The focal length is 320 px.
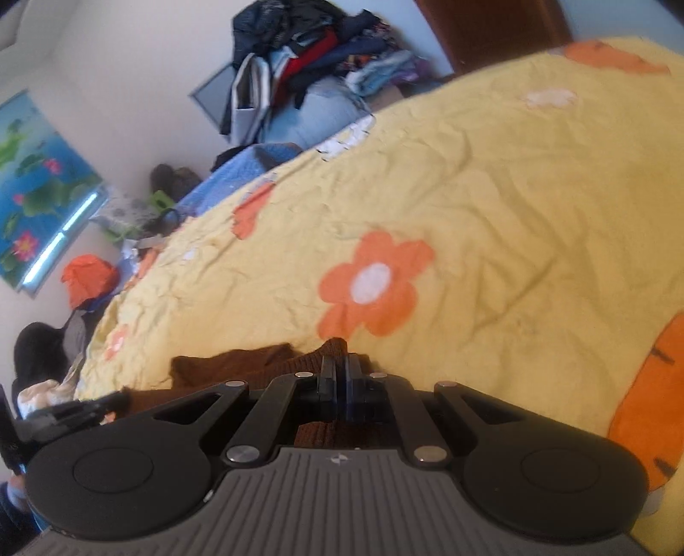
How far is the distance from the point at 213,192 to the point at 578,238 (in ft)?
3.030

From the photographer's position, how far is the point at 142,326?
0.491m

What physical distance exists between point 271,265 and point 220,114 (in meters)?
2.452

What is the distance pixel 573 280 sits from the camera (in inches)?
5.52

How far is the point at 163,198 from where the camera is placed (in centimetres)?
231.8

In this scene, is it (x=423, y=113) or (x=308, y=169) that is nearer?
(x=423, y=113)

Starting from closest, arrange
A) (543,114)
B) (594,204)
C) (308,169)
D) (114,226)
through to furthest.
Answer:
(594,204) → (543,114) → (308,169) → (114,226)

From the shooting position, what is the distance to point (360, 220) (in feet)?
0.965

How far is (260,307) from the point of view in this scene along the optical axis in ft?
1.002

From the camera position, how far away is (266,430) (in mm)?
65

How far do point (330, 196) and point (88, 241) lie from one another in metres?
2.508

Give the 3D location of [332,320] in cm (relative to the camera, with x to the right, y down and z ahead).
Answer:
(-0.5, 2.4, 23.6)

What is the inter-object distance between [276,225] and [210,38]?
2.346 m

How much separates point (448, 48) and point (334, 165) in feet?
6.644

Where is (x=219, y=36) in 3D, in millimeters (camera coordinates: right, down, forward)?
(-867, -1839, 1671)

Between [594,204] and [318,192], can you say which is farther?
[318,192]

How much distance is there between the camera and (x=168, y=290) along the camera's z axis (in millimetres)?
505

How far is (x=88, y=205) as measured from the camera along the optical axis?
1950 millimetres

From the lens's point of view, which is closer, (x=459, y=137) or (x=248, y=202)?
(x=459, y=137)

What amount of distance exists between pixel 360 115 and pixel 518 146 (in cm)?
160.0

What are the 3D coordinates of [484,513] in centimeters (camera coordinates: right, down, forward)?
(2.4, 3.7, 3.9)

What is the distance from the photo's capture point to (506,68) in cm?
32.8

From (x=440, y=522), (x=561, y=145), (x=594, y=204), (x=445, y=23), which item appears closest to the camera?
(x=440, y=522)
